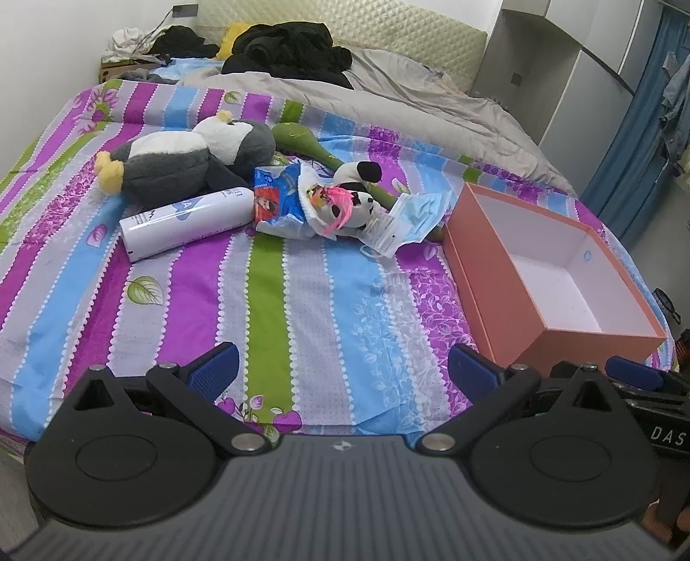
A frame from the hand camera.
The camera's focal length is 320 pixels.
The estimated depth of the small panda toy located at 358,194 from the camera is 44.1 centimeters.
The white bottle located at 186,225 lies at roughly 39.2 centimeters from the camera.
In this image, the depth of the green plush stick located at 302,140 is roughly 65.2 centimeters.
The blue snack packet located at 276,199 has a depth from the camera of 49.0 centimeters.
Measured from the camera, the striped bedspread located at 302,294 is 39.2 centimeters away.
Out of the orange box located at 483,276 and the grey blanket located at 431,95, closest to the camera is the orange box.
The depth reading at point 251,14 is 140.4 centimeters.
